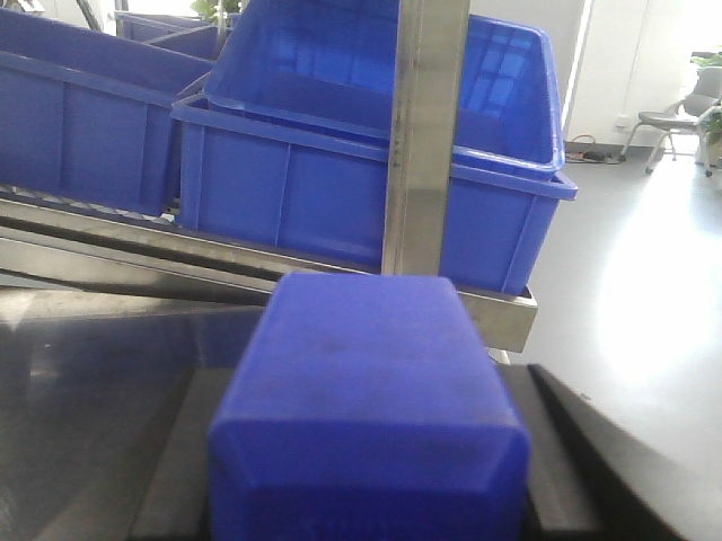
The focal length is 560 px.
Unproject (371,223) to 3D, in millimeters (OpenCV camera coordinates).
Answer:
(13, -34, 678)

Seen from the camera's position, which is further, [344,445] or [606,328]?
[606,328]

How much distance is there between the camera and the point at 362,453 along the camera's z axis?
71mm

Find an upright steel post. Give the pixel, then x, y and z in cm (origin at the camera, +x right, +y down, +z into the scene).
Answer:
(429, 125), at (6.7, -12.4, 55.2)

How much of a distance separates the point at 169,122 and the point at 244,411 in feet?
2.275

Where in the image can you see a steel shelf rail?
(227, 265)

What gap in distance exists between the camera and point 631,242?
2.995m

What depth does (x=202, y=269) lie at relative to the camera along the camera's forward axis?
2.184 feet

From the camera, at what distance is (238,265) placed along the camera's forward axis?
0.684 meters

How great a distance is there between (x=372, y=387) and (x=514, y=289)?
0.632 meters

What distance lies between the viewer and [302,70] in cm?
92.7

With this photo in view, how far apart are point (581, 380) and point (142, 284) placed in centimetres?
154.4

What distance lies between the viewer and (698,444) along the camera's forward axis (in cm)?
156.2

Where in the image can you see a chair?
[677, 125]

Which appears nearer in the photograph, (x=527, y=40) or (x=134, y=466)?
(x=134, y=466)

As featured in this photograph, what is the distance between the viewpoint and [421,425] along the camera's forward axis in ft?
0.236

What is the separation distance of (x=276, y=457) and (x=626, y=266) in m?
2.933

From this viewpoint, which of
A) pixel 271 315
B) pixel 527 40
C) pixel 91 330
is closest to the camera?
pixel 271 315

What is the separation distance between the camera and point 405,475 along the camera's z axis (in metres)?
0.070

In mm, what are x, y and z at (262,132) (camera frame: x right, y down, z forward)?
(-111, -135, 635)
